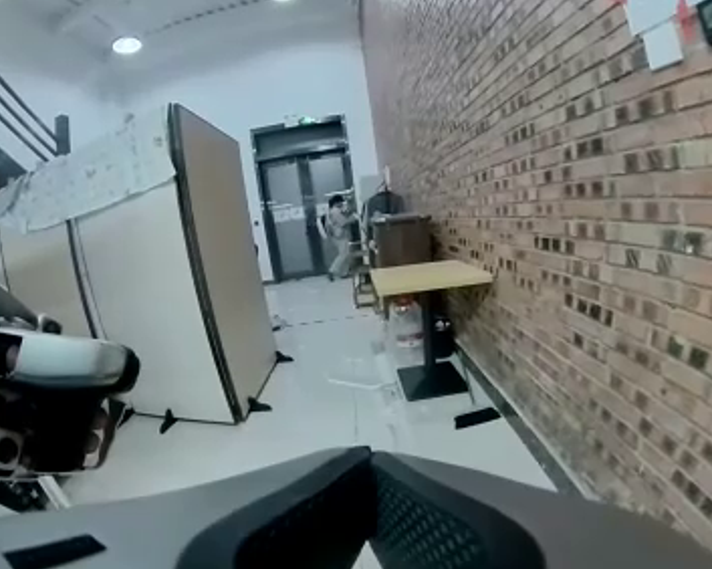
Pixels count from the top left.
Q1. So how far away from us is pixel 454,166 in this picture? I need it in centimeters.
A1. roughly 175.5 cm

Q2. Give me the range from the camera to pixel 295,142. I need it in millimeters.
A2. roughly 5711 mm

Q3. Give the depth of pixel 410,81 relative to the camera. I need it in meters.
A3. roughly 2.384 m

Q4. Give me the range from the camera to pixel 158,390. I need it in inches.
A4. roughly 64.8 in

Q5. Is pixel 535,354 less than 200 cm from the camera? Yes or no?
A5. yes

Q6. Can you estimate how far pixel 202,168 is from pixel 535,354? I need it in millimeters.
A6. roughly 1861 mm

